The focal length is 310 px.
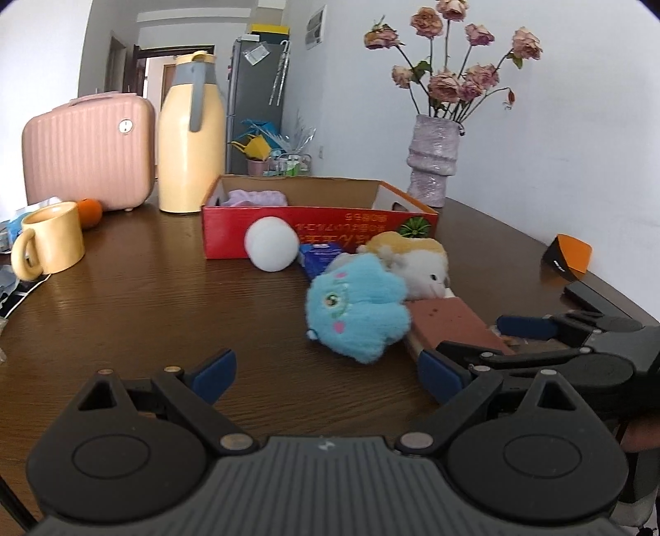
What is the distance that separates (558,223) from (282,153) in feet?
7.162

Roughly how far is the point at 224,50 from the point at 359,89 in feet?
11.625

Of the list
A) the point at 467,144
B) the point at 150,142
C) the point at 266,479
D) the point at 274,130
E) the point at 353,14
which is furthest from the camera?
the point at 274,130

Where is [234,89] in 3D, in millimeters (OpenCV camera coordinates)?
(-939, -1865, 2586)

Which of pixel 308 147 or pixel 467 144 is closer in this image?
pixel 467 144

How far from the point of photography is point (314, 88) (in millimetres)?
2046

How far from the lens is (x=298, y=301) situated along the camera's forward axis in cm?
31.8

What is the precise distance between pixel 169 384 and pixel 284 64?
11.007 ft

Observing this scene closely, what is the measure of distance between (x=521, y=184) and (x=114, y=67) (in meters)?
4.207

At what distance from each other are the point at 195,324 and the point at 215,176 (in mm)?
368

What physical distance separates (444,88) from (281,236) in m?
0.481

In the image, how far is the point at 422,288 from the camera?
284mm

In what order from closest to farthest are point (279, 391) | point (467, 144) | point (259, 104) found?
point (279, 391)
point (467, 144)
point (259, 104)

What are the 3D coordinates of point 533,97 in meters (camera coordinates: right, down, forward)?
(0.553, -0.480, 0.591)

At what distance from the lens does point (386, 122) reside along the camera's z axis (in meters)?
1.298

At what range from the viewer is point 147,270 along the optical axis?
0.336 meters

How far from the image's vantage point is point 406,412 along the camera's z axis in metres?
0.202

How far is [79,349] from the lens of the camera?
0.203m

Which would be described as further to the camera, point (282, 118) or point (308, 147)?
point (282, 118)

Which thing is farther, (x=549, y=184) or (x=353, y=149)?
(x=353, y=149)

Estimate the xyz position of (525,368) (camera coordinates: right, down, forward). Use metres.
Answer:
(0.100, 0.048, 0.129)

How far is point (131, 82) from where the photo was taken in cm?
286.0

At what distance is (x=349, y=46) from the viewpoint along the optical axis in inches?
58.20
